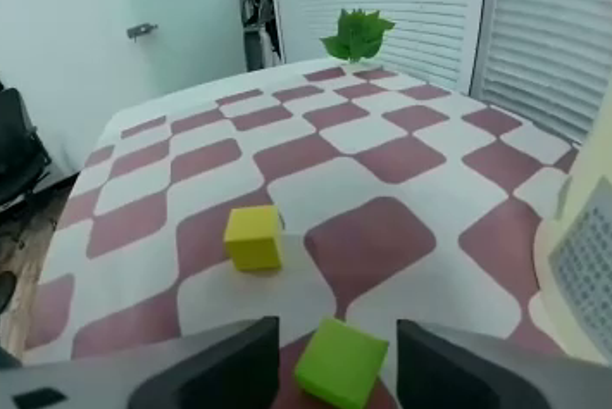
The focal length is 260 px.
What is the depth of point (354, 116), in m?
0.353
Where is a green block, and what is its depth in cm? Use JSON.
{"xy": [342, 363], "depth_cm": 9.7}
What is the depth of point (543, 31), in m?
0.327
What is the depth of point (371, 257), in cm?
17.3
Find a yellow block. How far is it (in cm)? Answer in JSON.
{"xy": [256, 235], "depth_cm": 15.2}
